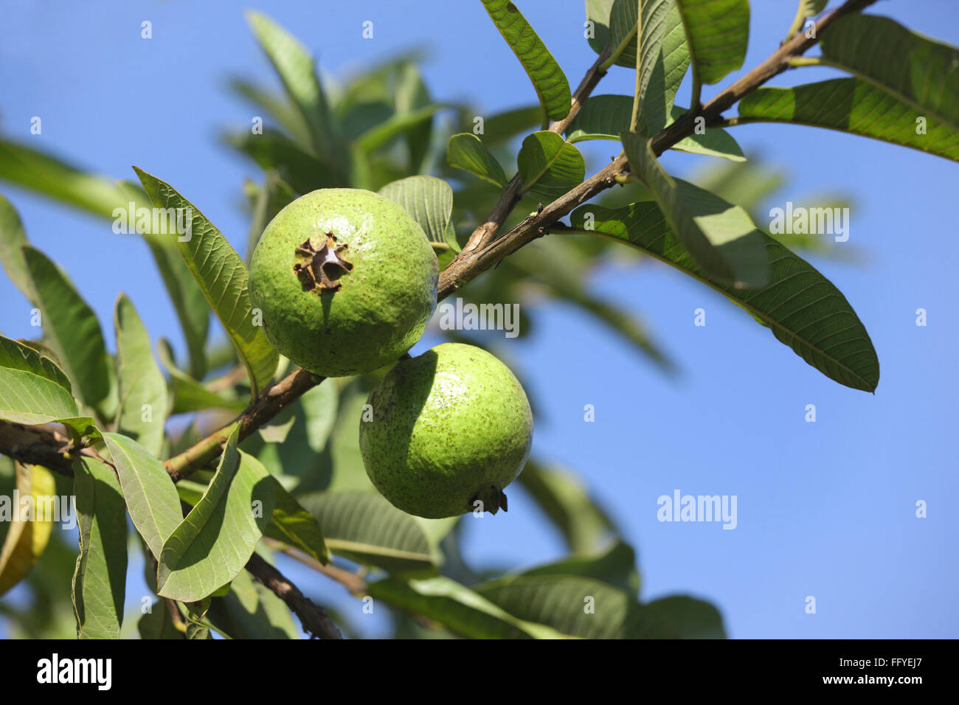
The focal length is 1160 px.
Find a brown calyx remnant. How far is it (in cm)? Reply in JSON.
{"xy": [322, 265], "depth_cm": 40.5}
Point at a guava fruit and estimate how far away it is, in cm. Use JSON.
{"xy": [344, 281], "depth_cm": 40.8}
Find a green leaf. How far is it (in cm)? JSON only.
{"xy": [771, 303], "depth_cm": 41.9}
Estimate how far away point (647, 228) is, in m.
0.414
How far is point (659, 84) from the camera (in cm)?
41.1
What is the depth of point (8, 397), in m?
0.422
